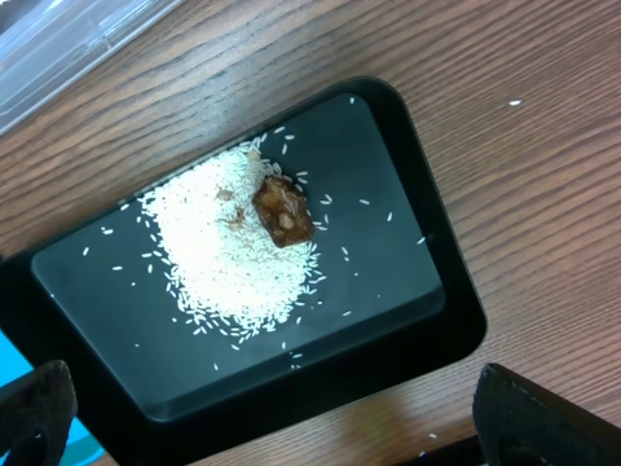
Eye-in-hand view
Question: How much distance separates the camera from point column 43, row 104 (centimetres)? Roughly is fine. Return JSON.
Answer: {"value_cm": 23}

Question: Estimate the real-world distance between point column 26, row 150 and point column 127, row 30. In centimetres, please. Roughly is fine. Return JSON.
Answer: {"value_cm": 10}

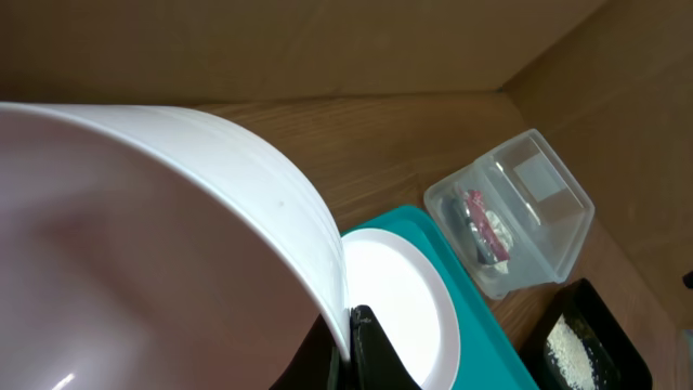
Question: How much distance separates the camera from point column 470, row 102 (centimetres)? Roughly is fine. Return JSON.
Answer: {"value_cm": 82}

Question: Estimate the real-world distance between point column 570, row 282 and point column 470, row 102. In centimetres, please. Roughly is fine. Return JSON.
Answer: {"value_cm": 44}

